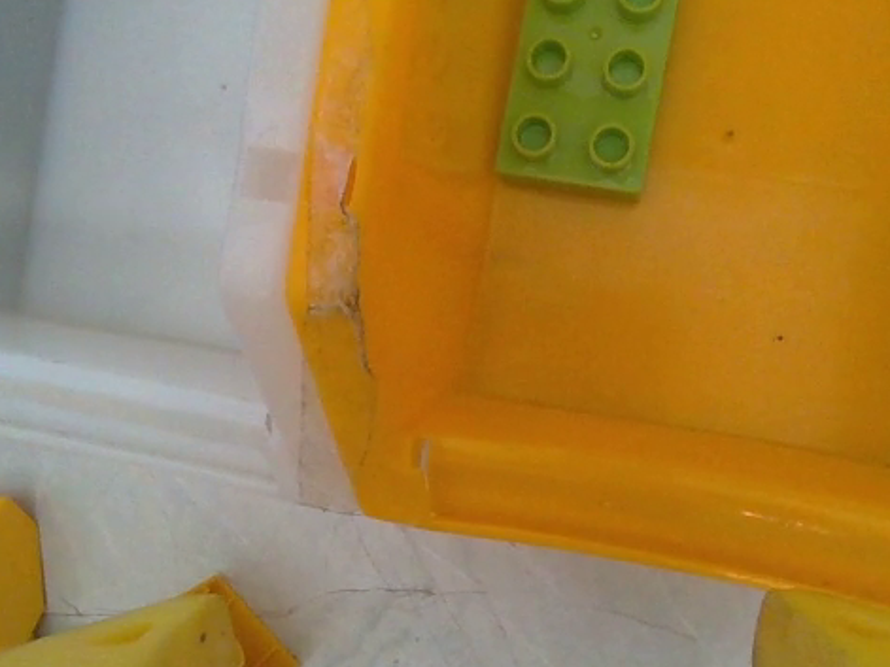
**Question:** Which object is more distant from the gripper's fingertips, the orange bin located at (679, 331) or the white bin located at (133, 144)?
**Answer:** The white bin.

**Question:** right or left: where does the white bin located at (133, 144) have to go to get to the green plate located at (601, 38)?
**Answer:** Right.

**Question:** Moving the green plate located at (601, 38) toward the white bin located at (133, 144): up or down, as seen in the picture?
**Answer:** Down.

